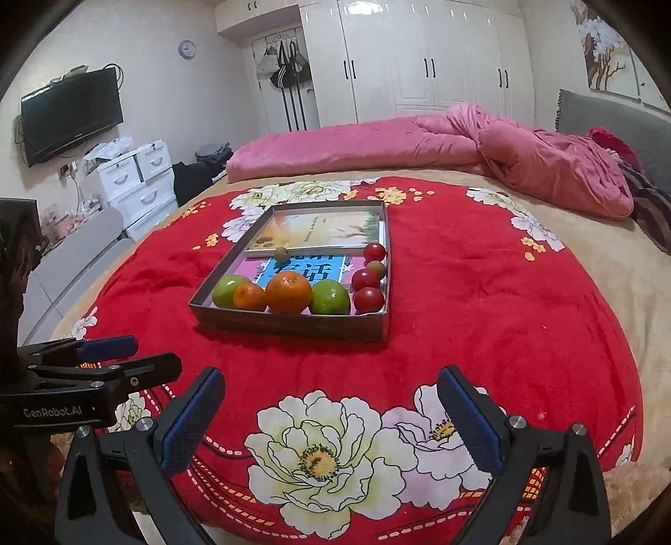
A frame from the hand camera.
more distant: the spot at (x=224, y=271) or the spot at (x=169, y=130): the spot at (x=169, y=130)
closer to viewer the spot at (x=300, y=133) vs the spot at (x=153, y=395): the spot at (x=153, y=395)
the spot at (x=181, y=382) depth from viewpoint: 22.9 centimetres
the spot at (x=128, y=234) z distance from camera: 106.6 centimetres
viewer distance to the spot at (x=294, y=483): 15.7 centimetres
